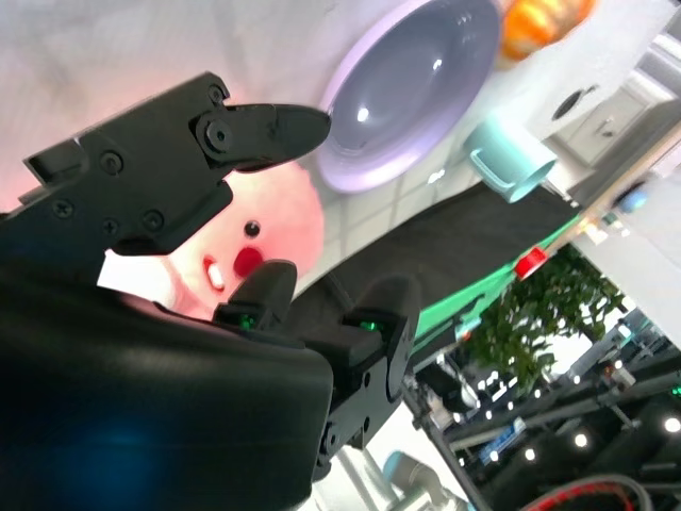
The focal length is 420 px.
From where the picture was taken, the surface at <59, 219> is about 6.5 centimetres away.
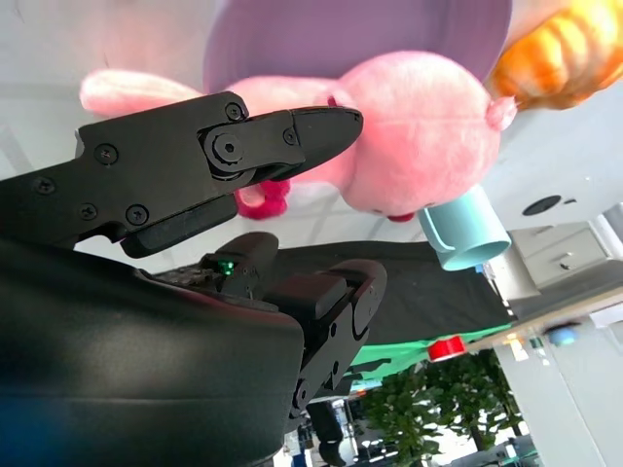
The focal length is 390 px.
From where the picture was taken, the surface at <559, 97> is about 29.2 centimetres away.
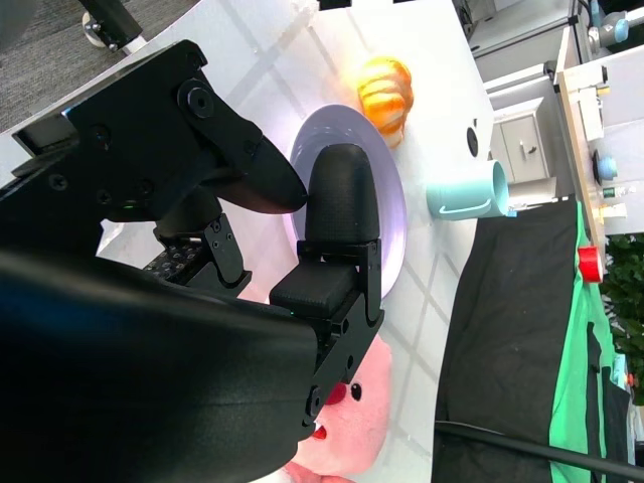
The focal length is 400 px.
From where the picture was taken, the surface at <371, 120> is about 44.5 centimetres away.
